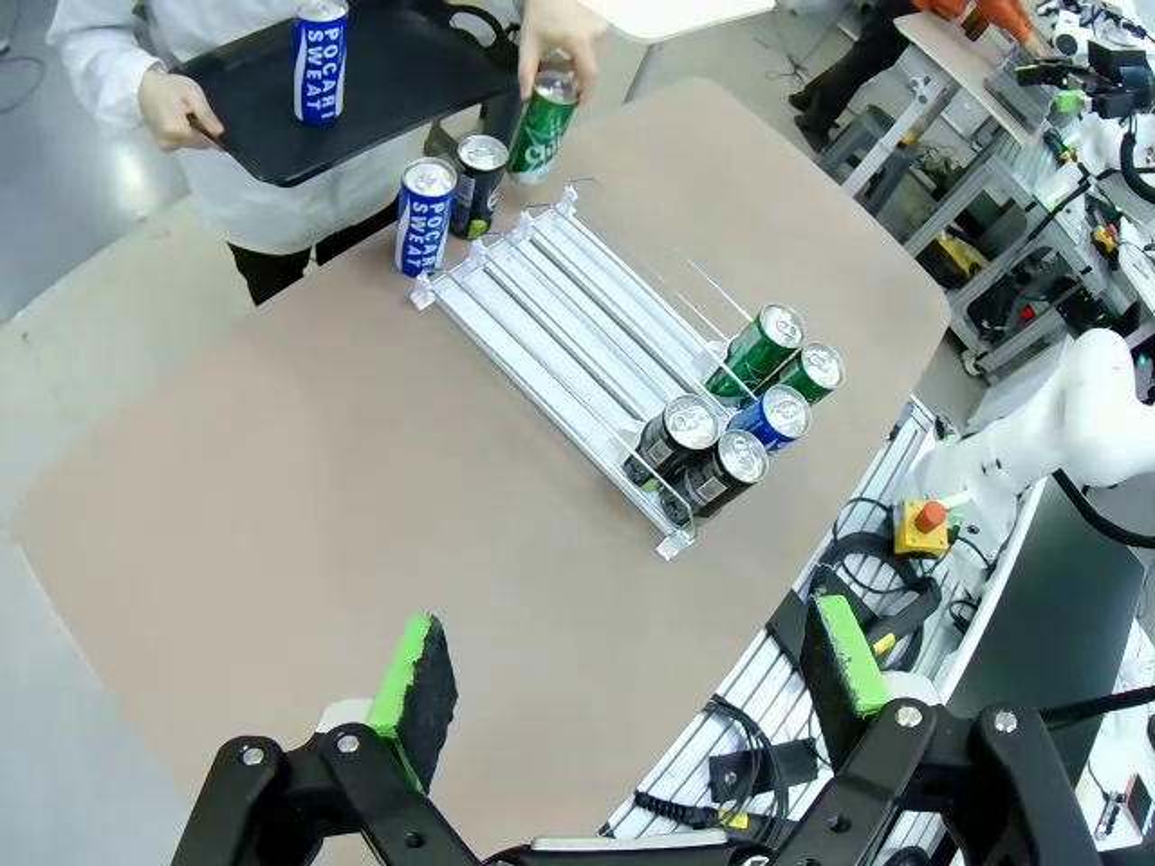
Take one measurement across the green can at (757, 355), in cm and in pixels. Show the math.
True size ≈ 5.1 cm
Endpoints: (737, 336), (773, 371)
Size in the image = √((773 - 737)² + (371 - 336)²) = 50 px
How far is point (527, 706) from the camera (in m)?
0.544
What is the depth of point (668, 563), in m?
0.634
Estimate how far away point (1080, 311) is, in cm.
180.5
